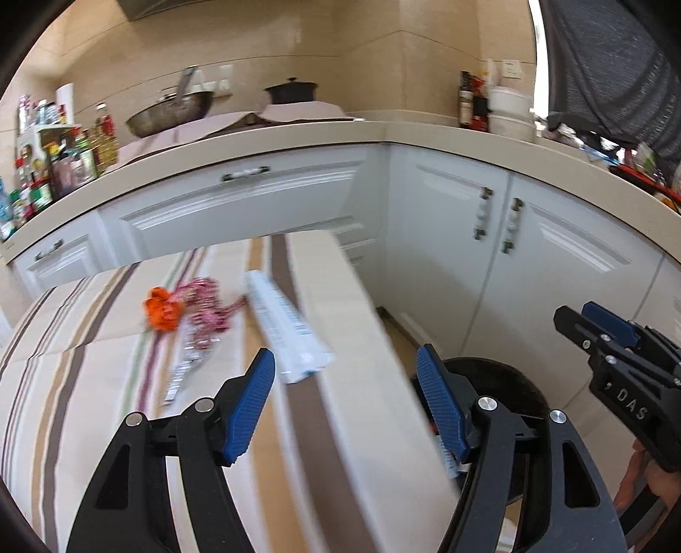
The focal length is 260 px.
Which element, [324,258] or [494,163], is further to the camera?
[494,163]

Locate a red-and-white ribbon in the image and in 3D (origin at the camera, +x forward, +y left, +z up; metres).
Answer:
(208, 303), at (0.246, 0.135, -0.026)

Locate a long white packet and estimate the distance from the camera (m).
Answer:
[286, 328], 0.223 m

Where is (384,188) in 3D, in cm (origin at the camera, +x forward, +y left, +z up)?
(77.7, -13.4, 27.4)

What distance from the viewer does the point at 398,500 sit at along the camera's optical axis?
0.112 m

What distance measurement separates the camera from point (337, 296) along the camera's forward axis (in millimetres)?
285

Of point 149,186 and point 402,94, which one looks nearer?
point 149,186

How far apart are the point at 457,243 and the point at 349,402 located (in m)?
0.537

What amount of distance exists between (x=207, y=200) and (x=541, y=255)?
0.737m

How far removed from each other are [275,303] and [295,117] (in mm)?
603

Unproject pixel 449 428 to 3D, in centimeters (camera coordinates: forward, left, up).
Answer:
(7.1, -3.6, -5.0)

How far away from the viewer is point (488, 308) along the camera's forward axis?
1.823 feet

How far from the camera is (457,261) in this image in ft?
2.029

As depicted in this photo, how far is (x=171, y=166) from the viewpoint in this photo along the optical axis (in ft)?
1.520

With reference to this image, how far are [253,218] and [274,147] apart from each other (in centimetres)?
18.7

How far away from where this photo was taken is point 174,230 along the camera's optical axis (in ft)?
1.798

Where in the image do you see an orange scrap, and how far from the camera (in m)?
(163, 313), 0.226 m

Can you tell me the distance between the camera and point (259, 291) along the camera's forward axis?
0.253 meters

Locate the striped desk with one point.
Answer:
(84, 384)

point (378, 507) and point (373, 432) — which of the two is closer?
point (378, 507)

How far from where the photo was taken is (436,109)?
770mm
